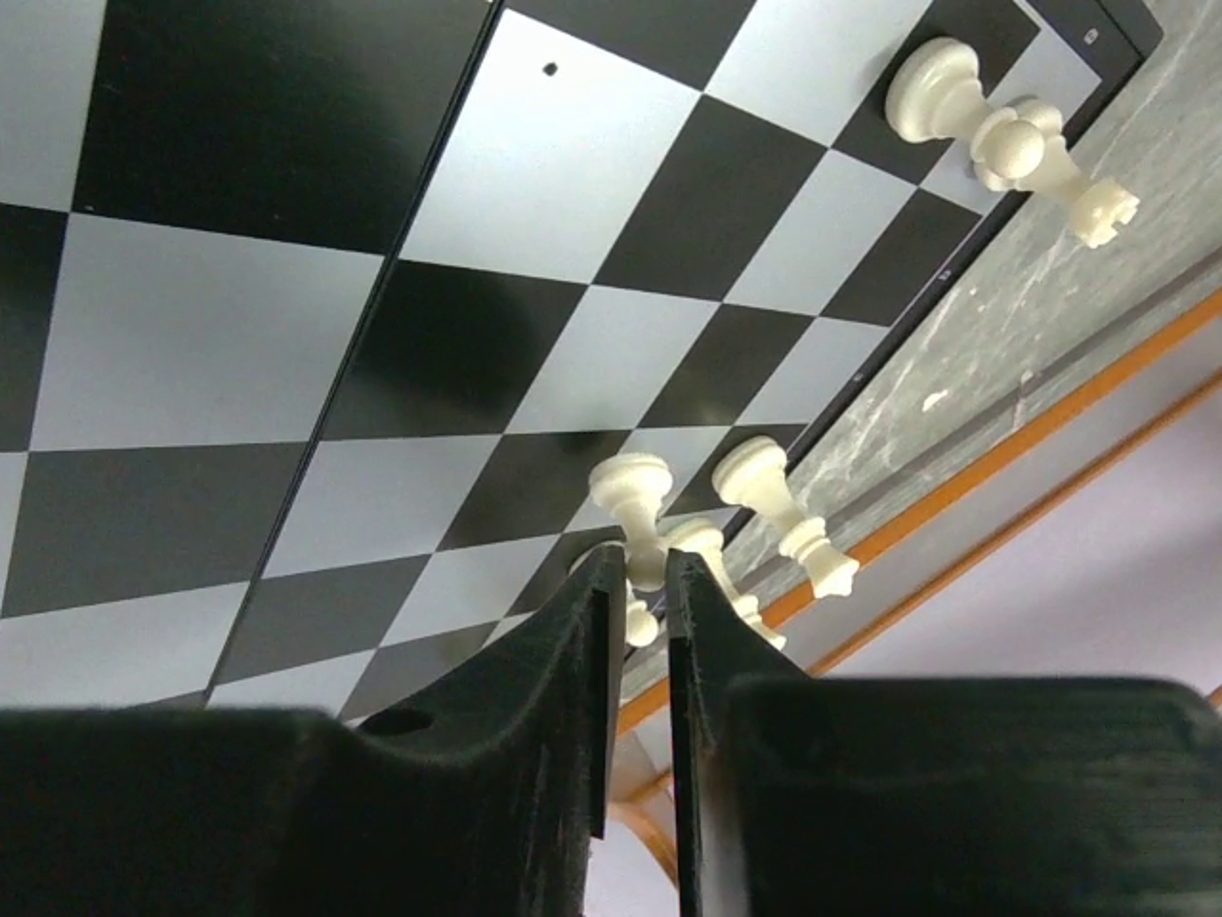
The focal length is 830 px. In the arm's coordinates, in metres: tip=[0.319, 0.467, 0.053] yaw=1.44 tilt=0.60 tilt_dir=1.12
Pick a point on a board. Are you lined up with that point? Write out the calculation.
Board: pixel (209, 514)
Spot straight below the gripper: (602, 495)
Error right in the image ≈ -0.054 m
Error up in the image ≈ 0.035 m, ignoring height (the point only appears below the landing spot because of the viewpoint)
Image right, in the arm's axes = (cos(yaw), sin(yaw)) = (cos(1.44), sin(1.44)) = (0.130, 0.991)
Image up, in the arm's axes = (-sin(yaw), cos(yaw)) = (-0.991, 0.130)
Move = error right * image right + error up * image up = -0.054 * (0.130, 0.991) + 0.035 * (-0.991, 0.130) = (-0.042, -0.049) m
Goal = tip + move = (0.319, 0.467) + (-0.042, -0.049) = (0.277, 0.418) m
Length of the move = sqrt((-0.042)^2 + (-0.049)^2) = 0.065 m
Lined up (within 0.02 m)? 0.065 >= 0.02, so no
